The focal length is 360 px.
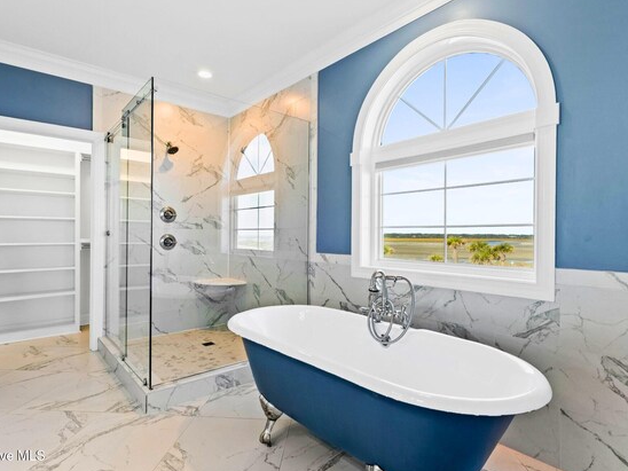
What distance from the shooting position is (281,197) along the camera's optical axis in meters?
3.09

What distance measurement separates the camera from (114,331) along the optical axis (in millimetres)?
3231

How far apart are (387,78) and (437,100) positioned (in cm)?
37

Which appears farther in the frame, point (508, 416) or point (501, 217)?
point (501, 217)

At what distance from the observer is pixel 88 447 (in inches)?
73.0

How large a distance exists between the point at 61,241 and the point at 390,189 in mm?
3608

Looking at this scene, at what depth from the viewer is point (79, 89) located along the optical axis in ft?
10.3

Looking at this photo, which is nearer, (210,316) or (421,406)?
(421,406)

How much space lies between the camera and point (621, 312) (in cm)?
154

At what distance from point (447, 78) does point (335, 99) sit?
2.91ft

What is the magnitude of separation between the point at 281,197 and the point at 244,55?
120 cm

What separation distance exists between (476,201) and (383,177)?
2.37ft

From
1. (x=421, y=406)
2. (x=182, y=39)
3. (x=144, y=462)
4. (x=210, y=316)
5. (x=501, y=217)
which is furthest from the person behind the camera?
(x=210, y=316)

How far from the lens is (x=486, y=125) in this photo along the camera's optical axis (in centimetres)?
204

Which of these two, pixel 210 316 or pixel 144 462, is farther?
pixel 210 316

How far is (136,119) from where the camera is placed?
9.22ft

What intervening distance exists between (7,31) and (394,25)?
9.11 ft

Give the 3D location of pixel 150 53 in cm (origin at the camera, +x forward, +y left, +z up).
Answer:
(290, 133, 148)

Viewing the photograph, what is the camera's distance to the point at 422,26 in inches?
89.6

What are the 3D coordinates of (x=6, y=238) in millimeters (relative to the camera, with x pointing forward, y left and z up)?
(3645, 3152, -34)

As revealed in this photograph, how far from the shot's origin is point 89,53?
2887mm

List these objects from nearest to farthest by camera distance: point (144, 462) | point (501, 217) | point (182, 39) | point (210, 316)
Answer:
point (144, 462) < point (501, 217) < point (182, 39) < point (210, 316)

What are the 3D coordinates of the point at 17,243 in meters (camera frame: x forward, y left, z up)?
(3.66, 3.04, -0.08)
